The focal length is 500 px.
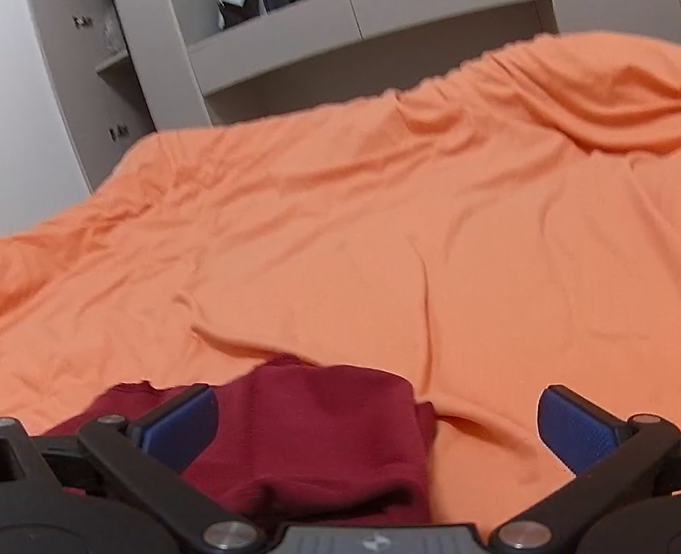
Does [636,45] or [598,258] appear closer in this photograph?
[598,258]

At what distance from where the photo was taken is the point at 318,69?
1.871 m

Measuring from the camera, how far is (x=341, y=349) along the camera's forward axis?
40.1 centimetres

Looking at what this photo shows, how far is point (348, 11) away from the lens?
5.239 ft

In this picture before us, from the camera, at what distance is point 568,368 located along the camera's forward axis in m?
0.298

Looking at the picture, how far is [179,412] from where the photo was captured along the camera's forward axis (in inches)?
4.34

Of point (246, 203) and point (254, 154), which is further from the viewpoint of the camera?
point (254, 154)

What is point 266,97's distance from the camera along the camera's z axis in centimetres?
200.6

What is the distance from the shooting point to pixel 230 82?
1842 mm

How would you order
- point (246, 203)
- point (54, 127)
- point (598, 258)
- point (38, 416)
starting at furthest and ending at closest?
point (54, 127) → point (246, 203) → point (38, 416) → point (598, 258)

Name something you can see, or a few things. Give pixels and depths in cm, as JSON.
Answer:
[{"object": "bare orange bedspread", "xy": [509, 239], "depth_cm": 47.7}]

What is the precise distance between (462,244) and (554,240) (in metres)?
0.098

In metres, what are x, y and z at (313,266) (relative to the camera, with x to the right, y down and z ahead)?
(-0.030, -0.012, 0.573)

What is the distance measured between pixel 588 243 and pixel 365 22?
147.0 cm

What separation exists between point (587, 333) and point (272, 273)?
372 mm

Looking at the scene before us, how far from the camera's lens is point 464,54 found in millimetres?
1698

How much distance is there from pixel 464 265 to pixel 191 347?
288 millimetres

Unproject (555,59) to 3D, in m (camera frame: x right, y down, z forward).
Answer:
(0.343, -0.352, 0.704)
